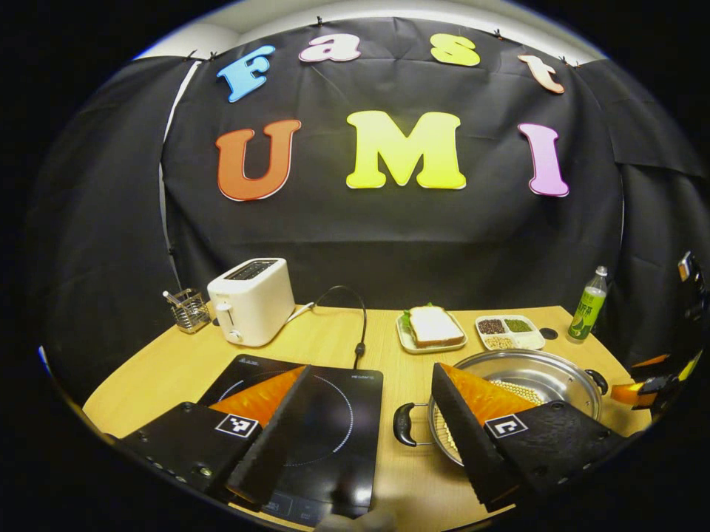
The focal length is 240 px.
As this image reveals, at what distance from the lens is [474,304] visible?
67.7 cm

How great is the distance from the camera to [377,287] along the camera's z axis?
70.2 centimetres

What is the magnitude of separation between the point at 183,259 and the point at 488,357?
0.981 metres

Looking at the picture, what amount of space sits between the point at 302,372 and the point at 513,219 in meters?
0.715

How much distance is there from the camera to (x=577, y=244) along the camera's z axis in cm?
53.7

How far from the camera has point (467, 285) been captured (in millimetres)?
663

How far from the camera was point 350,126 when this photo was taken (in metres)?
0.582

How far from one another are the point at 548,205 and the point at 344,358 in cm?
77.0

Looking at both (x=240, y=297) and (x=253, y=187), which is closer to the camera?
(x=240, y=297)

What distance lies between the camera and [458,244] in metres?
0.634

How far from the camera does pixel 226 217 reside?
0.675 metres

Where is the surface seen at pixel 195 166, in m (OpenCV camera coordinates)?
(-0.576, -0.395, 0.621)

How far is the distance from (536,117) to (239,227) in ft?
3.531

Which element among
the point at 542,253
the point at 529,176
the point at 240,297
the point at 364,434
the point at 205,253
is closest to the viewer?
the point at 364,434

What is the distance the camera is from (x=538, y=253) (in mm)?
585

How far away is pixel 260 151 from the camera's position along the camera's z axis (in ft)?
2.025

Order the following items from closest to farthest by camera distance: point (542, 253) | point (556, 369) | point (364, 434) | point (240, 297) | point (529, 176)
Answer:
1. point (364, 434)
2. point (556, 369)
3. point (240, 297)
4. point (529, 176)
5. point (542, 253)

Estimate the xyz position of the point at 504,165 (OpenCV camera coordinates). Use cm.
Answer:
(43.4, -34.9, 54.0)

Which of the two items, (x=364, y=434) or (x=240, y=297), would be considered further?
(x=240, y=297)

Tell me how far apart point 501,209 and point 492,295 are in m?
0.313

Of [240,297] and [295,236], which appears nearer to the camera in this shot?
[240,297]

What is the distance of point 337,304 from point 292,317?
170 millimetres

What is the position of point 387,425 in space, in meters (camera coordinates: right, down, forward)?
(0.039, 0.261, 0.265)
